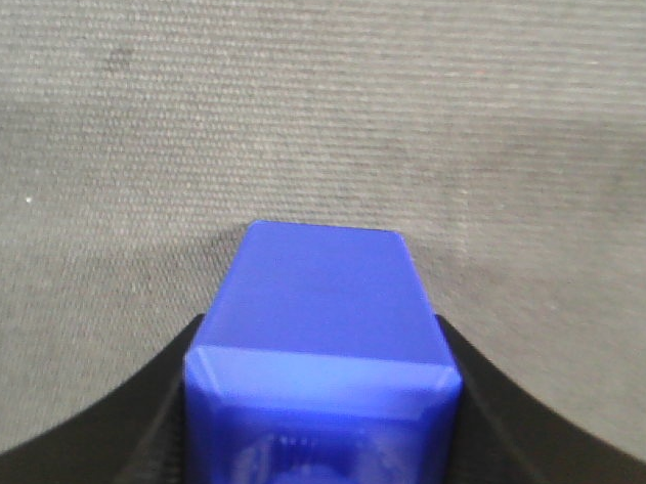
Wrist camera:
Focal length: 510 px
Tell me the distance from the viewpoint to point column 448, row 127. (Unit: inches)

6.0 inches

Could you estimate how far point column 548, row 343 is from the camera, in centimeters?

17.4 centimeters

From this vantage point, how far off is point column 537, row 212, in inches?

6.3 inches

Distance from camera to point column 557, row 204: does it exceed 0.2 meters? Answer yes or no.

no

